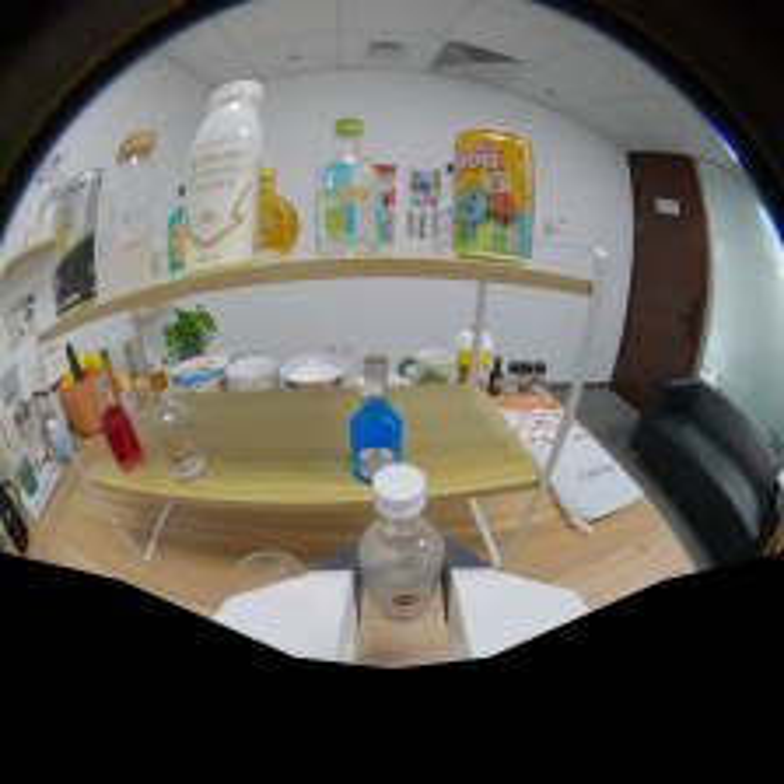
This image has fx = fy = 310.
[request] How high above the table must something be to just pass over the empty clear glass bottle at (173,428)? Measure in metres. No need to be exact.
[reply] 0.25
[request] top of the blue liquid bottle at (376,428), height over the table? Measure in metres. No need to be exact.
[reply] 0.26
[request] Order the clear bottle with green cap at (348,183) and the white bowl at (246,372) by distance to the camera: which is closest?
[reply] clear bottle with green cap
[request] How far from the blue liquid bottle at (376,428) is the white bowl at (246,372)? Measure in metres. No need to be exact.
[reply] 0.50
